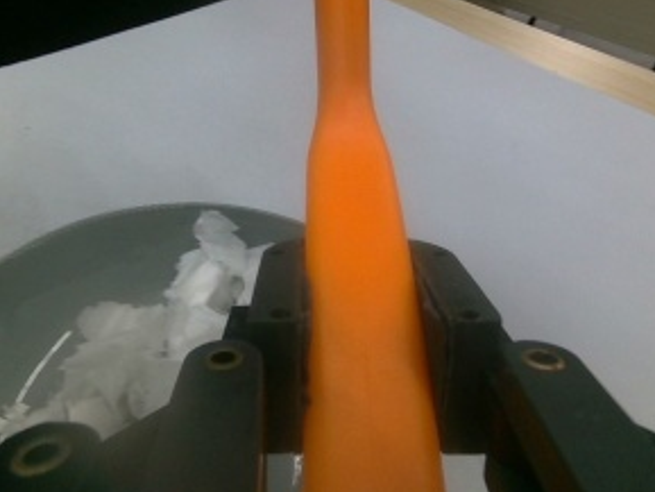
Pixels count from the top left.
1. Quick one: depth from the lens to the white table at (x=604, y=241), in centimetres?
The depth is 24 centimetres.
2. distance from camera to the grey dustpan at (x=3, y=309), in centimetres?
I'd estimate 20 centimetres.
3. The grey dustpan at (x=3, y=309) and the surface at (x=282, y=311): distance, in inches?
Straight line: 7 inches.
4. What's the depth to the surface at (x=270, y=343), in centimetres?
It's roughly 8 centimetres from the lens.
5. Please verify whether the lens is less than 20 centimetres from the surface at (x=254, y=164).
no
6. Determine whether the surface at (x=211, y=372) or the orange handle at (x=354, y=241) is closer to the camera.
The surface at (x=211, y=372) is the nearer one.
